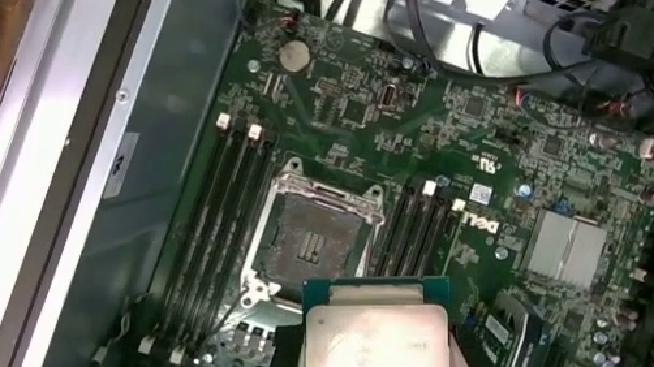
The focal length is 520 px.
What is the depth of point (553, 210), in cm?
34.2
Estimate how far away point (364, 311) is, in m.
0.152
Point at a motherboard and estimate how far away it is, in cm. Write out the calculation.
Pixel: (352, 162)
Edge pixels: (188, 174), (634, 316)
Apparent size = √((634 - 188)² + (316 - 174)²) = 468 px
Real size ≈ 30.8 cm
Distance = focal length × real size / apparent size = 520 × 30.8 / 468 = 34.2 cm
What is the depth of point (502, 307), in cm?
30.6
